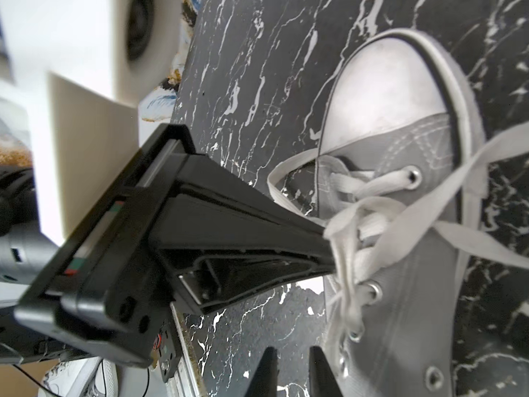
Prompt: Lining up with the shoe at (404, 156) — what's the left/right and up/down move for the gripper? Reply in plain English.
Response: Translate 43 mm right and 63 mm up.

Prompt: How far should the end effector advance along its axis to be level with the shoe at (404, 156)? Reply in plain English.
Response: The shoe at (404, 156): 47 mm.

